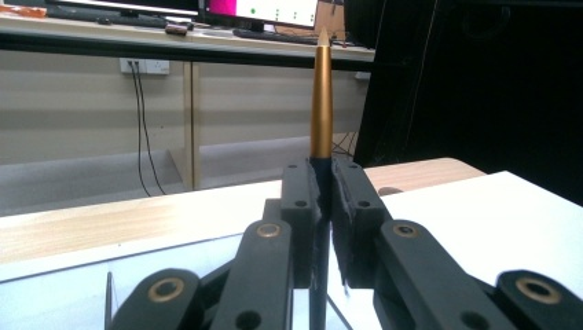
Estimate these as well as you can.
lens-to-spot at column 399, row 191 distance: 45.3 centimetres
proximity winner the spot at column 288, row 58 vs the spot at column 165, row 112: the spot at column 288, row 58
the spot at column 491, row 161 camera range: 119.4 centimetres
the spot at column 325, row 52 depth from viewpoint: 11.2 centimetres
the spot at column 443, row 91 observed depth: 140.5 centimetres
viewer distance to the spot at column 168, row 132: 134.8 centimetres
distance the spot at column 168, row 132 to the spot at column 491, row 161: 138.0 centimetres
